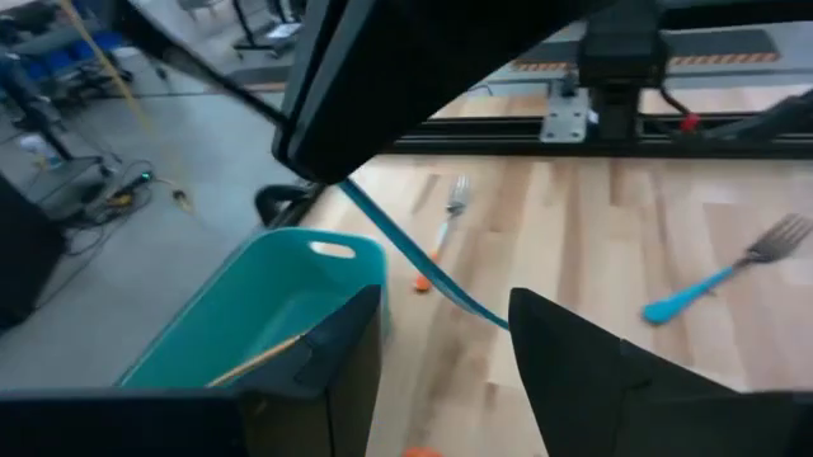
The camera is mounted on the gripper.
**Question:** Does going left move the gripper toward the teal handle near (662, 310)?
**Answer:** No.

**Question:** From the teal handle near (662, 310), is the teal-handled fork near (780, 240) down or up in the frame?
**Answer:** Up.

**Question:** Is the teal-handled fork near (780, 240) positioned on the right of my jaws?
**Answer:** Yes.

